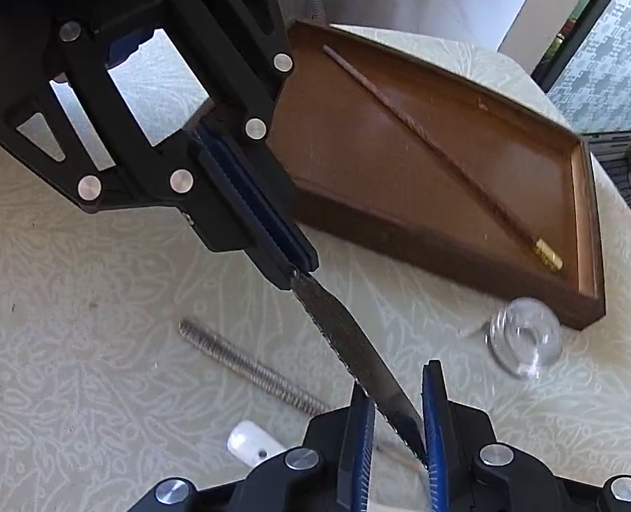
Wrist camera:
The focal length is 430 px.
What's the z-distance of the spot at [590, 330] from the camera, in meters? 0.236 m
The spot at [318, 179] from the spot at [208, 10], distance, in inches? 5.4 in
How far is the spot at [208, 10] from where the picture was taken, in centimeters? 12.7 cm
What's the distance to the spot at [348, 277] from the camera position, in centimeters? 23.0 cm
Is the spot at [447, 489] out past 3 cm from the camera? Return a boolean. True
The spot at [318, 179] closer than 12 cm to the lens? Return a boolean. False
